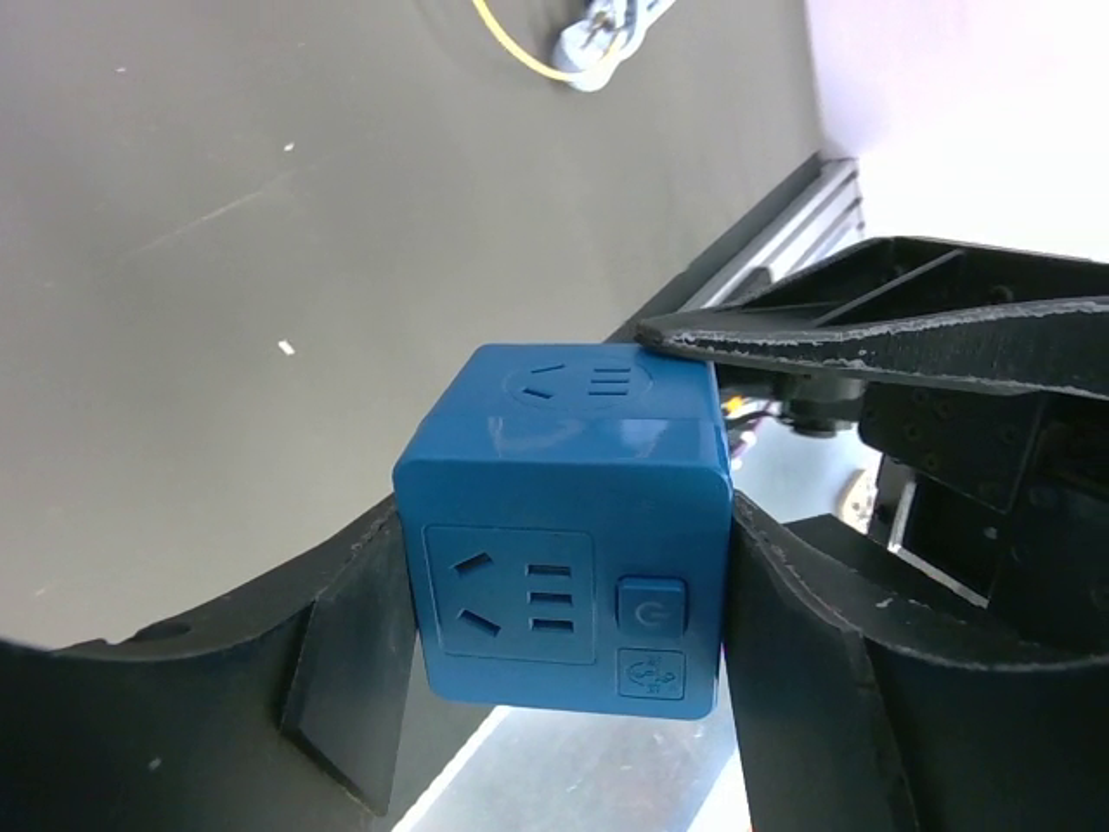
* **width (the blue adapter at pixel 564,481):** 5.7 cm
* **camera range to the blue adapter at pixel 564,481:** 11.2 cm
